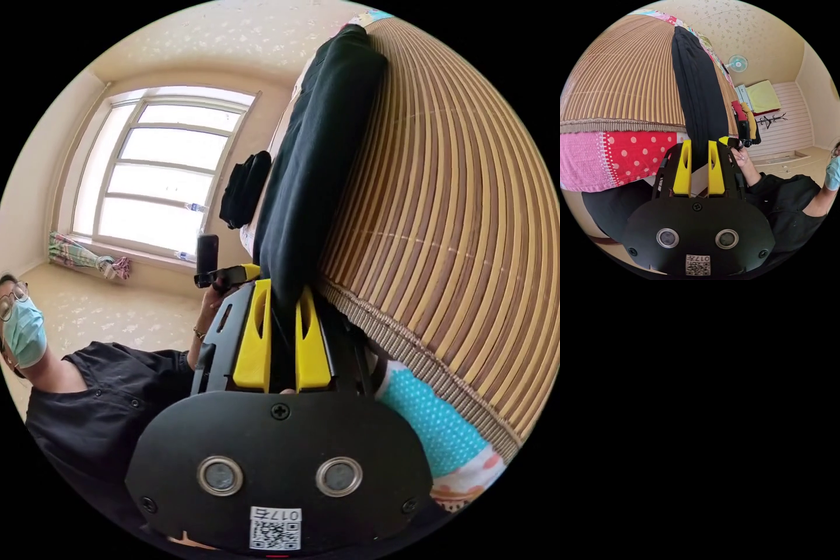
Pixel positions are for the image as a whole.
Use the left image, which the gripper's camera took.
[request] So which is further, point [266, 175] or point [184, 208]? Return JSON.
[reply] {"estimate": "point [184, 208]"}
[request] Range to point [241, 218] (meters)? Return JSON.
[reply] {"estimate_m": 0.678}
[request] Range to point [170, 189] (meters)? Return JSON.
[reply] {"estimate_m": 1.184}
